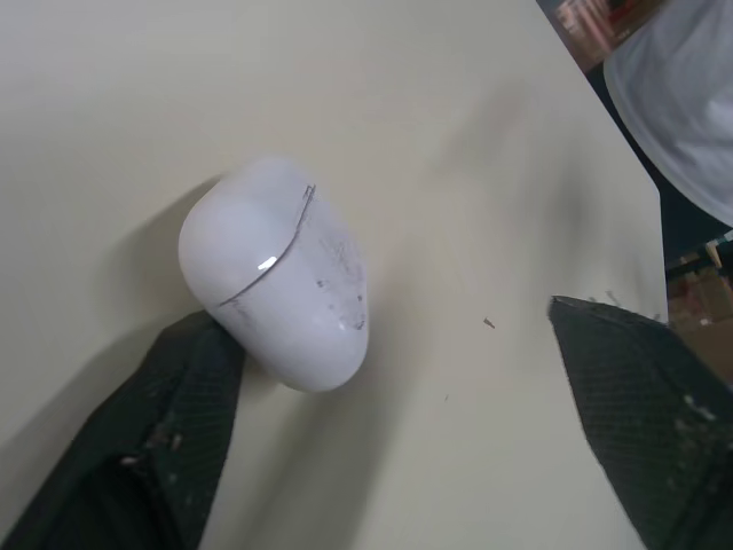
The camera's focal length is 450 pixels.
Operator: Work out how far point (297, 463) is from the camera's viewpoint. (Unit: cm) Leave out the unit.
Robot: 10.4
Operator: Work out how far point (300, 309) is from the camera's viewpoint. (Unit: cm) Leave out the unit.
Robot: 8.2
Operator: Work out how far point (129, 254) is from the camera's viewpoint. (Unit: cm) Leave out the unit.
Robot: 9.5
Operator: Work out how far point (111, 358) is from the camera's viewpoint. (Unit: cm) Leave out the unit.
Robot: 8.5
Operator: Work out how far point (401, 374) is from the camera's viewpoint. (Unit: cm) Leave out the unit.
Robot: 13.8
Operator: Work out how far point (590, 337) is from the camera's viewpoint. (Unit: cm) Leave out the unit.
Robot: 8.4
